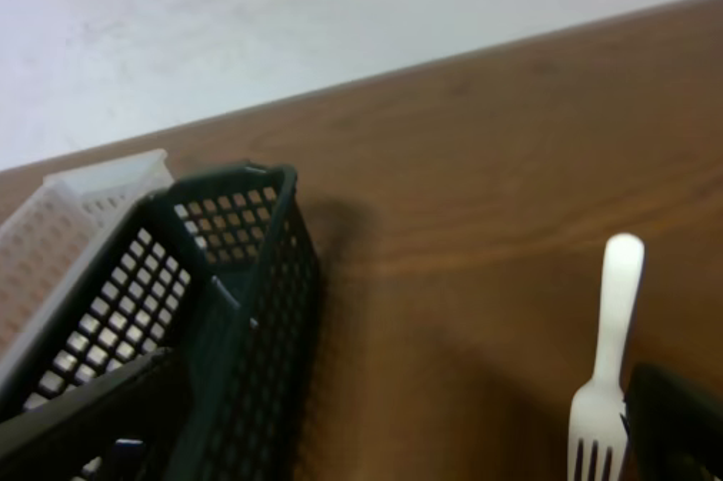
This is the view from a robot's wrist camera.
Splitting the image down the middle, would the left piece hold less or more of the black lattice basket near (197, 286) than the right piece?
Answer:
more
Trimming one side off the image so that the black lattice basket near (197, 286) stays in, which side goes, the right or left?
Answer:
right
